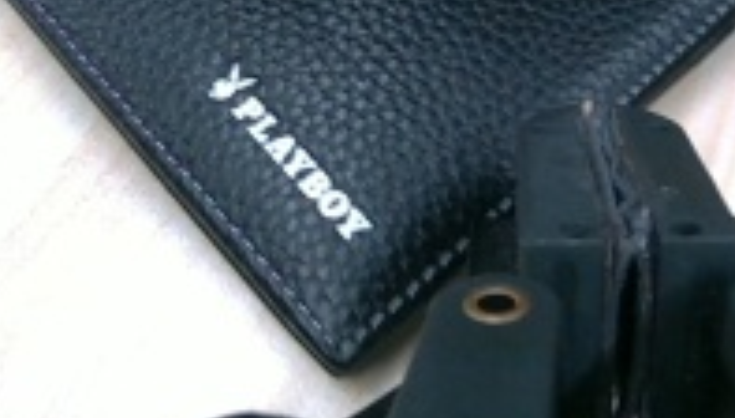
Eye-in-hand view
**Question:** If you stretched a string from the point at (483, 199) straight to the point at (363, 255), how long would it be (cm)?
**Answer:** 1.9 centimetres

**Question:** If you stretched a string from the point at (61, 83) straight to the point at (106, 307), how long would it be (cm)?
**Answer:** 4.1 centimetres

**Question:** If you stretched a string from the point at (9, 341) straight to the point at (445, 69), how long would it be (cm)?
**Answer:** 7.2 centimetres

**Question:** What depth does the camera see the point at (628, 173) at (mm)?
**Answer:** 81 millimetres

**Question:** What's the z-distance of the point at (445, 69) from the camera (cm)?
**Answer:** 12.7 centimetres

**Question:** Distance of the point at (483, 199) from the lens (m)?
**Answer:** 0.118 metres

